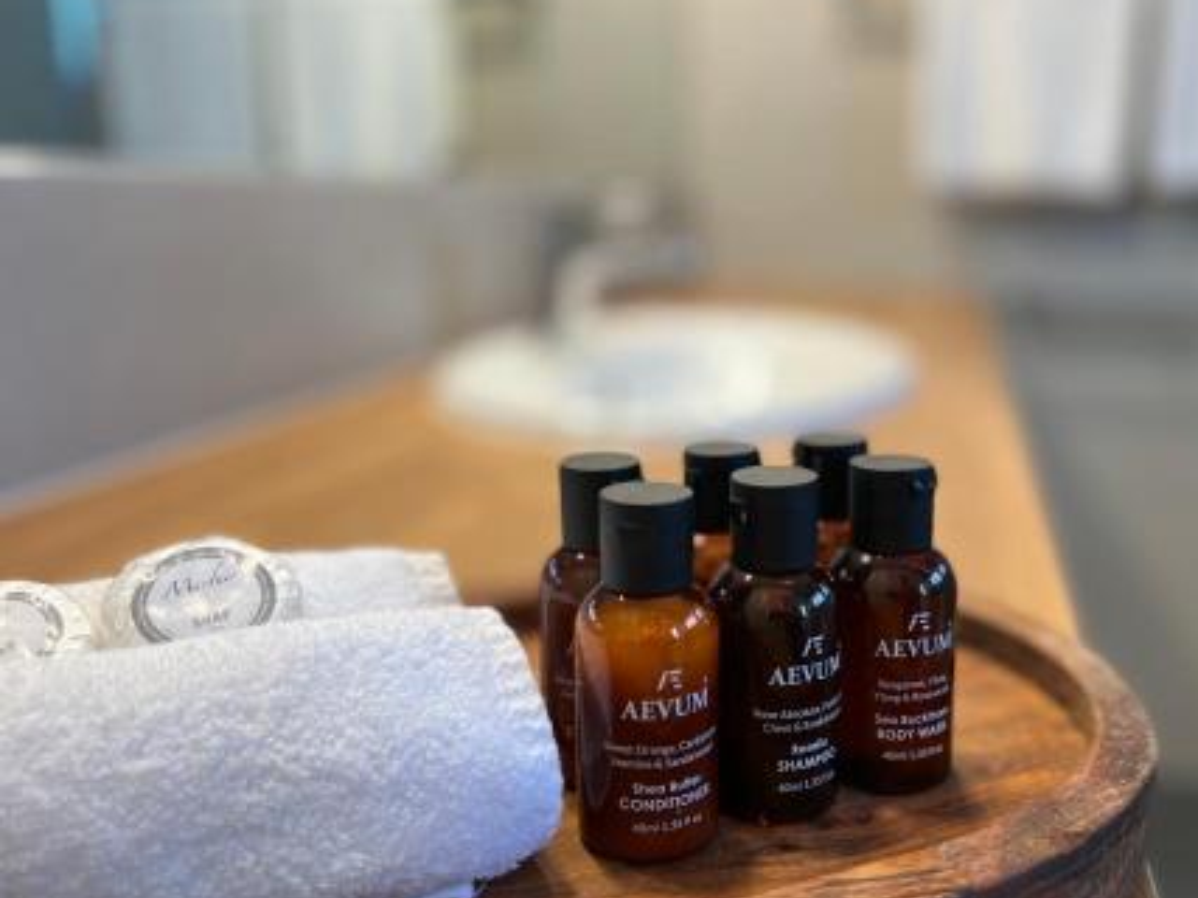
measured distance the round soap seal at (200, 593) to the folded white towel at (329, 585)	3.8 centimeters
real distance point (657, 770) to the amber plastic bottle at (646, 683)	2.1 centimeters
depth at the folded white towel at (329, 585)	48.4 centimeters
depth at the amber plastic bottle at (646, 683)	44.6 centimeters
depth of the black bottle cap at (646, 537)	44.7 centimeters
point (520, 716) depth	43.6 centimeters
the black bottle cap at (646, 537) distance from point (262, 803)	10.4 centimeters
